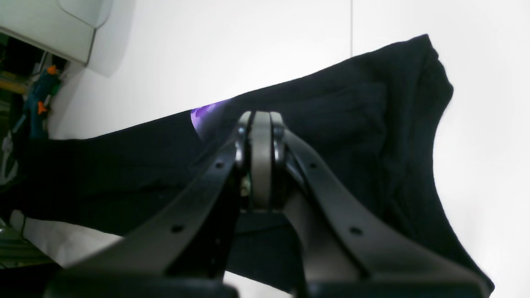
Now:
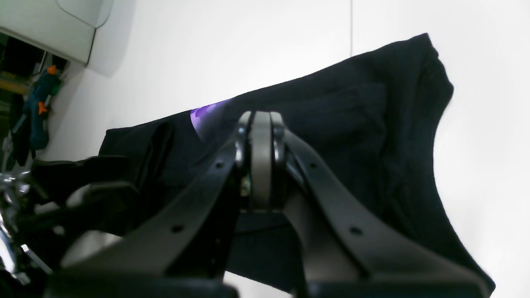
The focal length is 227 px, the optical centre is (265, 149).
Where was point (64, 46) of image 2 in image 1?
[64, 46]
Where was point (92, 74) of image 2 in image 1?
[91, 74]
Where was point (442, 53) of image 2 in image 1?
[442, 53]
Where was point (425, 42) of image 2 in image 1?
[425, 43]
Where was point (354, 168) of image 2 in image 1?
[353, 168]
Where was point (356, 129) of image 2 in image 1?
[355, 129]
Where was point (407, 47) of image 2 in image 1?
[407, 48]
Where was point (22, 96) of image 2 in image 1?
[22, 96]
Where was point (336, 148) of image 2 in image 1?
[335, 148]
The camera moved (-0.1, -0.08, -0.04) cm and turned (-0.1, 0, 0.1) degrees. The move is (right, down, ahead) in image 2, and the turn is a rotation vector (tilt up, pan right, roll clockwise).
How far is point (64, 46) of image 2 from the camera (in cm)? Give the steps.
Same point in image 1: (64, 46)
Lens distortion: small
With the camera's turn undone = (64, 46) rotated by (0.1, 0, -0.1) degrees = (64, 46)
Parallax in x = 64 - 64 = 0 px, too small to triangulate
Estimated depth ≈ 53.4 cm
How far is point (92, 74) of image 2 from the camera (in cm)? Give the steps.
Same point in image 1: (91, 74)
Lens distortion: small
With the camera's turn undone = (91, 74) rotated by (0.1, 0, -0.1) degrees = (91, 74)
Parallax in x = 91 - 92 = -1 px, too small to triangulate
Estimated depth ≈ 55.4 cm
